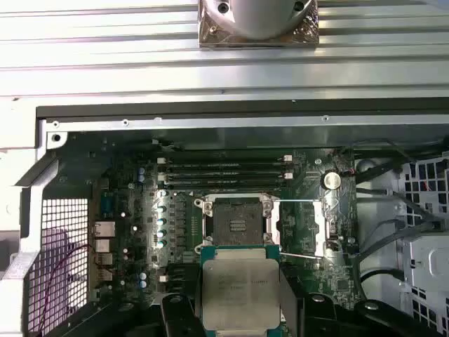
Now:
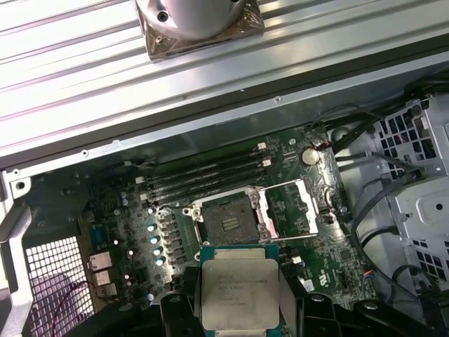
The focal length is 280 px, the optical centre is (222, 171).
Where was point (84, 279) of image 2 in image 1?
[85, 242]
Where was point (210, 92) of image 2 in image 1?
[249, 93]
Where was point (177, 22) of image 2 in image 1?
[236, 17]
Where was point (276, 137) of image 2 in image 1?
[304, 153]
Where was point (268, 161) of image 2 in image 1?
[290, 175]
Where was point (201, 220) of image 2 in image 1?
[210, 215]
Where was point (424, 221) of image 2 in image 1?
[432, 273]
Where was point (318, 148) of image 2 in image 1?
[342, 174]
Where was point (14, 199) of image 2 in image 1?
[47, 149]
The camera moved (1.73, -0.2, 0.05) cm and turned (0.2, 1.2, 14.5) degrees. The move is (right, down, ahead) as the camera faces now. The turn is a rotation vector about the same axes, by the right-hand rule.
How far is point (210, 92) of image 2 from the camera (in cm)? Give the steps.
Same point in image 1: (249, 93)
Lens distortion: small
Corrected for the turn = (249, 93) rotated by (-0.2, -1.2, -14.5) degrees = (223, 91)
Shift in x = 223 - 210 = 13 px
Pixels from centre = 223 - 222 = 1 px
Depth = (focal length × move right - pixels from centre × move ahead) / shift = (280 × 1.73 - 1 × 0.05) / 13 = (484.4 - 0.05) / 13 = 484.35 / 13 = 37.3 cm
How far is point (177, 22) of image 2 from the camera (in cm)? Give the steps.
Same point in image 1: (236, 17)
Lens distortion: small
Corrected for the turn = (236, 17) rotated by (-0.2, -1.2, -14.5) degrees = (191, 20)
Shift in x = 191 - 177 = 14 px
Pixels from centre = 191 - 222 = -31 px
Depth = (focal length × move right - pixels from centre × move ahead) / shift = (280 × 1.73 - (-31) × 0.05) / 14 = (484.4 - (-1.55)) / 14 = 485.95 / 14 = 34.7 cm
